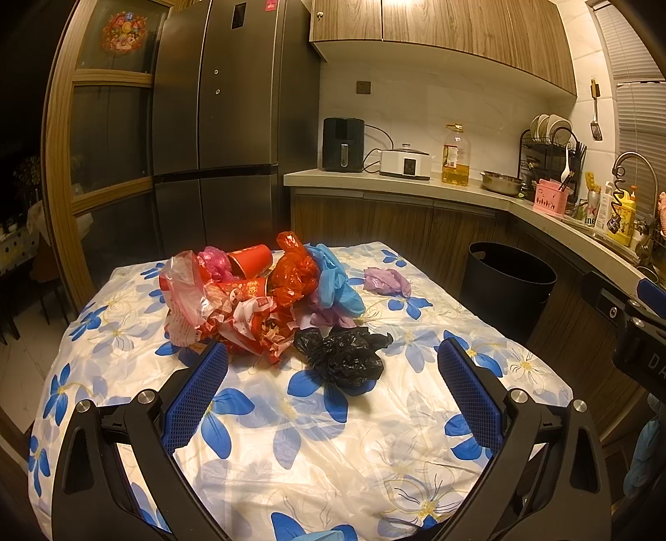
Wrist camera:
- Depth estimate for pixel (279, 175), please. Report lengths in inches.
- 39.6 inches
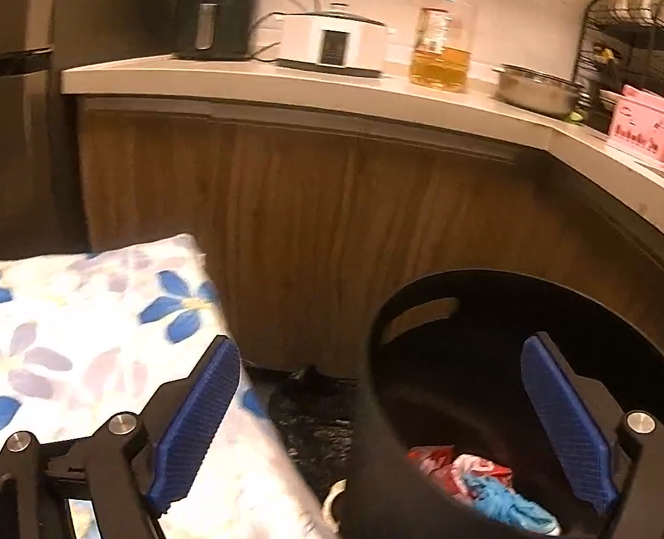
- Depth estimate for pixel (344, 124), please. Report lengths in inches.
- 27.1 inches
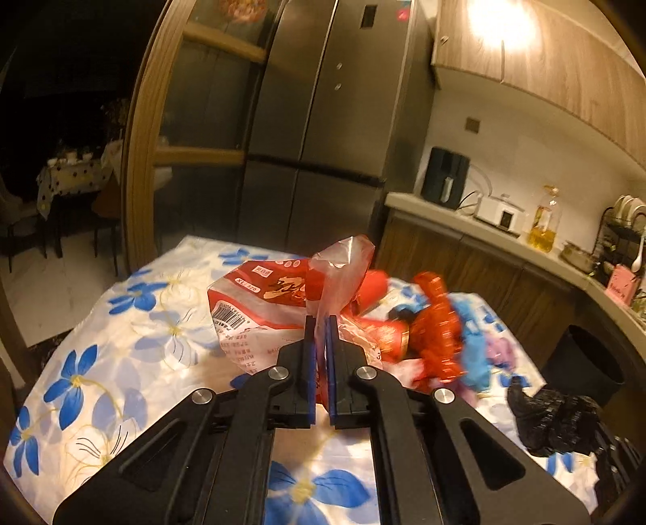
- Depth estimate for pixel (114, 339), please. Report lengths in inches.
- 7.8 inches
